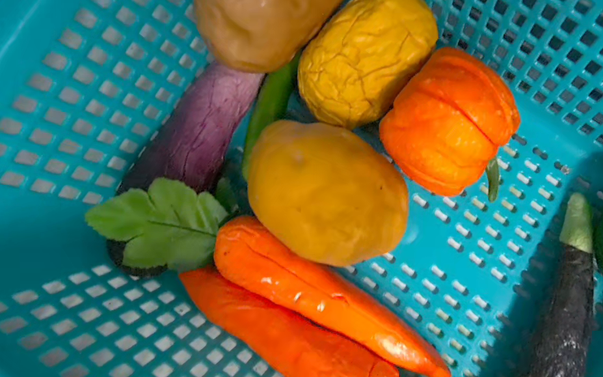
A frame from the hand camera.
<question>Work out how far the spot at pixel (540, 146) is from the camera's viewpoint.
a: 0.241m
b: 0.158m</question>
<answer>a</answer>
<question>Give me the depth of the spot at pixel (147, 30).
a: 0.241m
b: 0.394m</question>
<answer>a</answer>
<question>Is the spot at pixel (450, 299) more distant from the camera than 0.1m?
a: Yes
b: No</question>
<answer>a</answer>
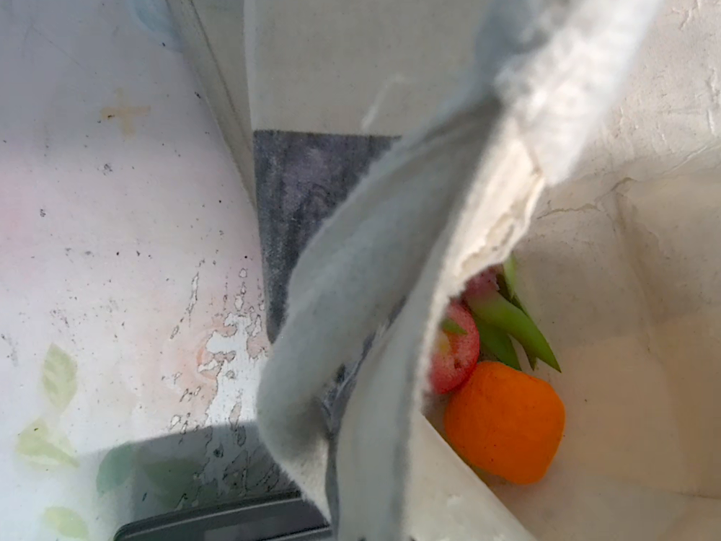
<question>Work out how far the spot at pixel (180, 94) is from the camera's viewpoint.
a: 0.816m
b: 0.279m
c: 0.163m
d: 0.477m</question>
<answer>b</answer>
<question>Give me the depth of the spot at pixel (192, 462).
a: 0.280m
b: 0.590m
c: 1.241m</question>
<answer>a</answer>
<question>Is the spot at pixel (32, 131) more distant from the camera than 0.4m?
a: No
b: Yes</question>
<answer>a</answer>
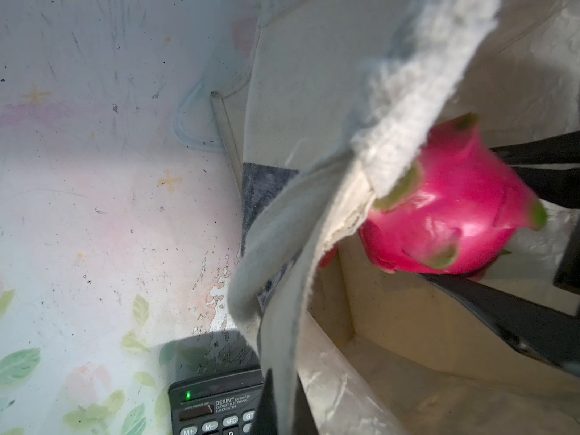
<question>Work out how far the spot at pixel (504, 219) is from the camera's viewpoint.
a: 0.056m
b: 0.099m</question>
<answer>b</answer>
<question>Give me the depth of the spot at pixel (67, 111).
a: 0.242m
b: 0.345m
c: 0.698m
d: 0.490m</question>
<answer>a</answer>
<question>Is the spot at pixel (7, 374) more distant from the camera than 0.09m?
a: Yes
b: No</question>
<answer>a</answer>
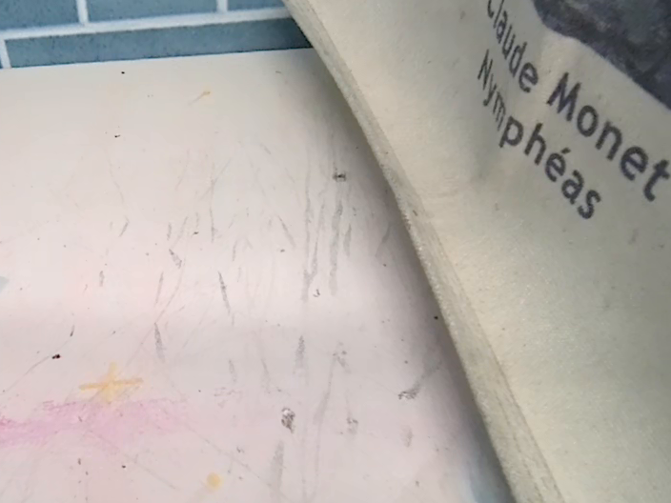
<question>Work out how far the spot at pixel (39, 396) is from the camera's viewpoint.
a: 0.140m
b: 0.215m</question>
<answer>b</answer>
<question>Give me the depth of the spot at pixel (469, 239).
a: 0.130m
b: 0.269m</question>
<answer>b</answer>
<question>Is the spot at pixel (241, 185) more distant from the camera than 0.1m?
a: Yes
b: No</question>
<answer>a</answer>
